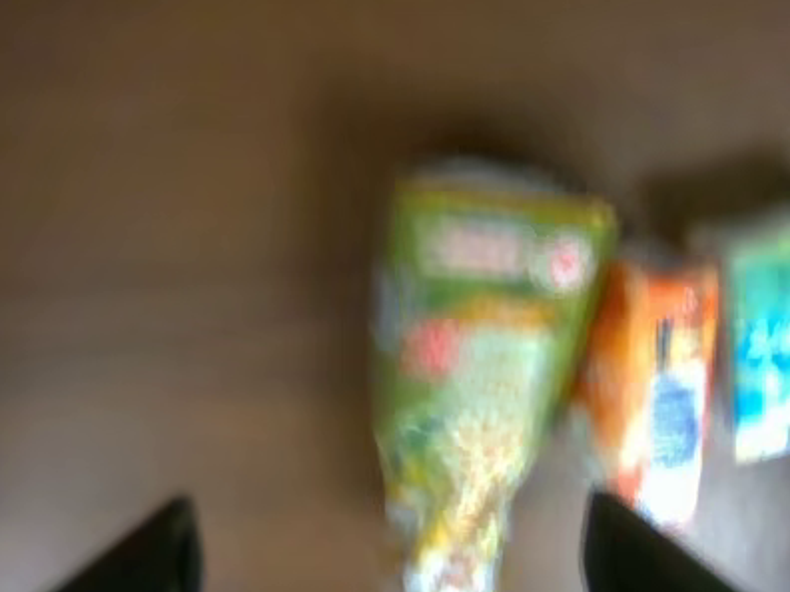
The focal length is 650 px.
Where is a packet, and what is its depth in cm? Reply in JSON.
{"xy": [495, 242], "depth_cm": 14.2}
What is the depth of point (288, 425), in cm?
19.9
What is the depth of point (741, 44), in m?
0.172
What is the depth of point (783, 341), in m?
0.168
